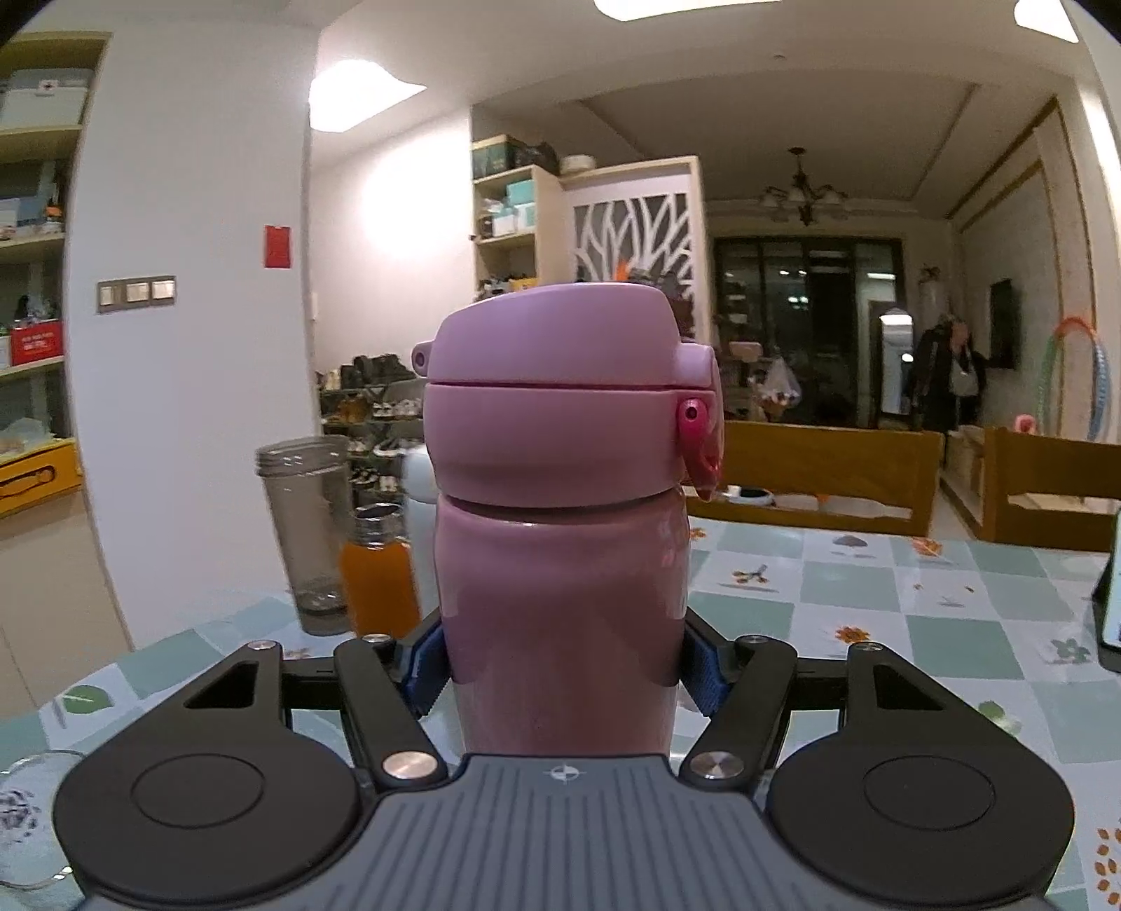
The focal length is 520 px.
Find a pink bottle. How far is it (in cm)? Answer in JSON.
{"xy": [569, 409], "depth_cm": 8.0}
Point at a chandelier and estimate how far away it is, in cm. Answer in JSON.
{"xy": [811, 200], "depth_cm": 353.1}
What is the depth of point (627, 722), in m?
0.101
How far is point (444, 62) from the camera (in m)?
2.055
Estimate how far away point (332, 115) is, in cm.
233.6
